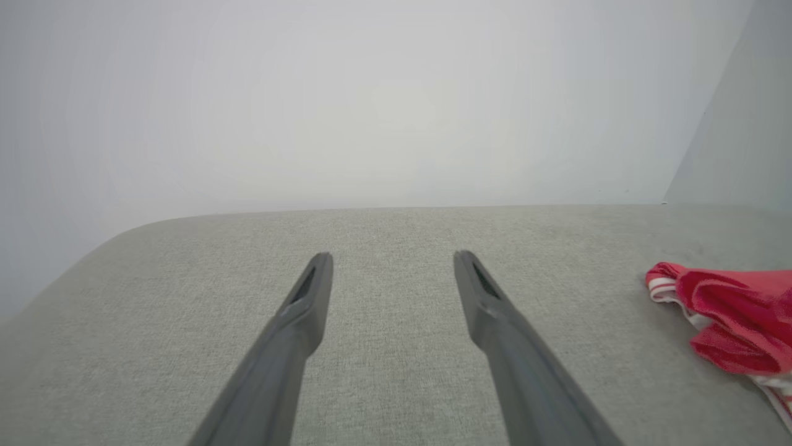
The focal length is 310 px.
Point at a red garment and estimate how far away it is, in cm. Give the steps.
Location: (730, 298)
Edge pixels: (716, 364), (722, 270)
Size in the image = √((722 - 716)² + (364 - 270)²) = 94 px
Actual size ≈ 6.6 cm
Distance from the camera = focal length · actual size / size in the image = 310 · 6.6 / 94 = 21.8 cm
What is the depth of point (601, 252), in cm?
31.7
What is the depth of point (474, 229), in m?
0.367
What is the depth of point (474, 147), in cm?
57.3
